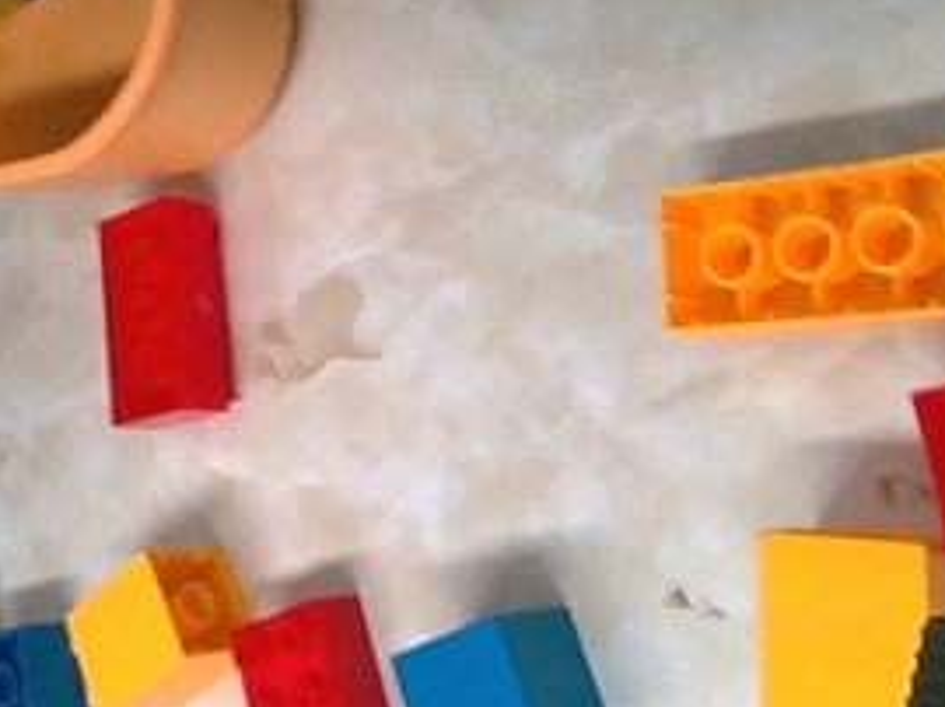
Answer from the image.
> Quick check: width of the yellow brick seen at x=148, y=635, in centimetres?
4.8
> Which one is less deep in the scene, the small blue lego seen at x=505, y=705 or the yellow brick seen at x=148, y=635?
small blue lego
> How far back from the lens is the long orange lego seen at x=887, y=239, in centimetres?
27.3
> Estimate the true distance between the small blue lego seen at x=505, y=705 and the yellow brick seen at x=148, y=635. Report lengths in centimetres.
11.3
